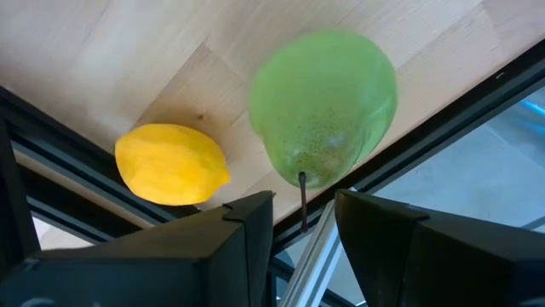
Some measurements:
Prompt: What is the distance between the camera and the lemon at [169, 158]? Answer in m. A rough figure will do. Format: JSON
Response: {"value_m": 0.15}

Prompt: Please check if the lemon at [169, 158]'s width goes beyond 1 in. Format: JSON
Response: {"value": true}

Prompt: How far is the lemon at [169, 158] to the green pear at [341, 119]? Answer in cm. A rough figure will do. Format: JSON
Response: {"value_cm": 10}

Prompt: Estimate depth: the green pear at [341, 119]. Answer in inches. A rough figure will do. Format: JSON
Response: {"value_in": 4}

